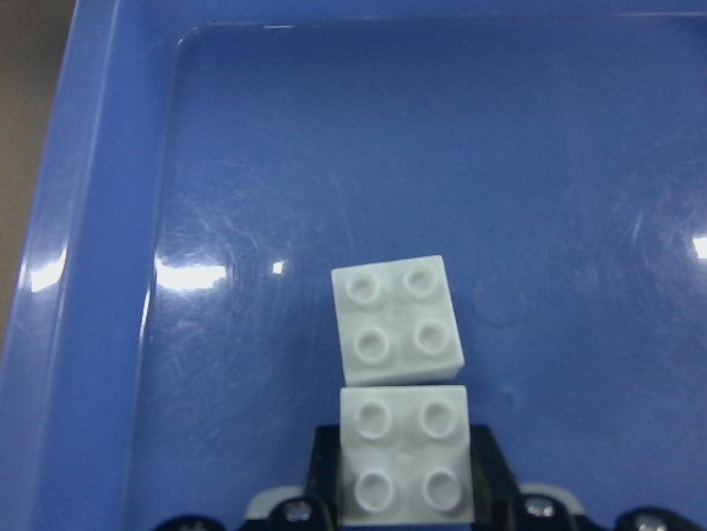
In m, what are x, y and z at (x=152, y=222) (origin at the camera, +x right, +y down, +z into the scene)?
(-0.066, -0.014, 0.188)

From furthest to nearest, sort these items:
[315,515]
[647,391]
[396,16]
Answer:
1. [396,16]
2. [647,391]
3. [315,515]

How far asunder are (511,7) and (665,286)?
11.8 cm

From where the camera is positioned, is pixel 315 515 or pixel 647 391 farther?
pixel 647 391

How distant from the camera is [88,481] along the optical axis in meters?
0.15

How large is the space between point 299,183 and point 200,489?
9.9cm

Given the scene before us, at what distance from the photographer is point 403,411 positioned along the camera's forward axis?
0.462 feet

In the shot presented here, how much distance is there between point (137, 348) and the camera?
172 mm

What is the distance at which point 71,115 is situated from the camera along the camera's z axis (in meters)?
0.17

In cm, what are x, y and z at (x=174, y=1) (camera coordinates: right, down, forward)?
(-6.5, -9.6, 20.7)

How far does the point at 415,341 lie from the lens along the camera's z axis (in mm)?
148

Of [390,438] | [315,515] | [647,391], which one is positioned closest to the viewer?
[315,515]

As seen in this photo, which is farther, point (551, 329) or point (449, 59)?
point (449, 59)

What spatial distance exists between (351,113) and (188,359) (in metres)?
0.10

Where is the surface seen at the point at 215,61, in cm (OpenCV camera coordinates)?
(-5.2, -7.6, 21.3)

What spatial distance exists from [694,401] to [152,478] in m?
0.15

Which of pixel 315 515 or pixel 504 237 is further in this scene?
pixel 504 237

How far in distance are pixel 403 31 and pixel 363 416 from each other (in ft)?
0.49

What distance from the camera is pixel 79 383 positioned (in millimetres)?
150

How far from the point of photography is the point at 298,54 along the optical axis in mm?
214

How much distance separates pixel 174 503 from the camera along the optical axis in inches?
6.16

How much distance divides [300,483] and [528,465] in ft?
0.21

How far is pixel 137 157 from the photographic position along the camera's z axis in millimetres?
187
